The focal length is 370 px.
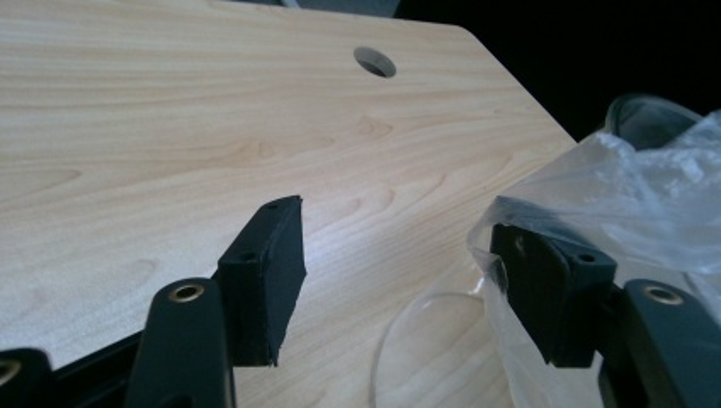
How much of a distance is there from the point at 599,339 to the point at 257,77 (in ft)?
0.946

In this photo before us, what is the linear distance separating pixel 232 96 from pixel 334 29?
176 mm

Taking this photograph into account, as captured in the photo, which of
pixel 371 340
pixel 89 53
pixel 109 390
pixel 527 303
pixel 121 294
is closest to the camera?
pixel 109 390

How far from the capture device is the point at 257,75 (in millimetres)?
296

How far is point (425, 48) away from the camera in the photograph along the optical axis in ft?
1.514

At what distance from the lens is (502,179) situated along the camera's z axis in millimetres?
360

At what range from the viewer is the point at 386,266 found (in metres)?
0.241

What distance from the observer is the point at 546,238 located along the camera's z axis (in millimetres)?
80

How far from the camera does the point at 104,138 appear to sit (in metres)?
0.209

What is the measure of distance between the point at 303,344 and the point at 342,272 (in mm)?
50

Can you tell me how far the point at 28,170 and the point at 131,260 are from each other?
70 millimetres

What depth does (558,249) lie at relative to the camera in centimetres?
7.5

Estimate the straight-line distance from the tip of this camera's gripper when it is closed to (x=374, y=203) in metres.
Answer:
0.157

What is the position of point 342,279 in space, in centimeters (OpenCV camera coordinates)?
(-1.0, 4.6, 22.2)

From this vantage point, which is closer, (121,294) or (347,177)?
(121,294)

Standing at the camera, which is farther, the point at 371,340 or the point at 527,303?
the point at 371,340

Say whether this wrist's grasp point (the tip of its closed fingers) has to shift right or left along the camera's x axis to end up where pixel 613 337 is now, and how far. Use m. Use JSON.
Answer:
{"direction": "right", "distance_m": 0.035}

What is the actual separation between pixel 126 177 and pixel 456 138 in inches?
11.21

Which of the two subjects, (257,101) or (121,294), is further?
(257,101)

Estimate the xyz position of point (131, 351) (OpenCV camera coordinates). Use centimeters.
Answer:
(-3.9, 2.6, 6.3)

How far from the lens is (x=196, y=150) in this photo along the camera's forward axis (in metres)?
0.231

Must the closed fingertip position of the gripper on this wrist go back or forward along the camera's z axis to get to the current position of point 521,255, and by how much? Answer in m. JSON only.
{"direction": "back", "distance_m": 0.025}

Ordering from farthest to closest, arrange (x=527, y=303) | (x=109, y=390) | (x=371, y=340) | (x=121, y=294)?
1. (x=371, y=340)
2. (x=121, y=294)
3. (x=527, y=303)
4. (x=109, y=390)

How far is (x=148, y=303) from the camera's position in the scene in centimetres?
17.0

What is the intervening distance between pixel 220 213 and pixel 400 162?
0.155m

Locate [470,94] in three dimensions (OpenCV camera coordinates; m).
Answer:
(0.133, -0.131, 0.439)

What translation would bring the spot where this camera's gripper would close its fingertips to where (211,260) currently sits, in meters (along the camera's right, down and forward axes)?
(-0.089, 0.024, 0.082)
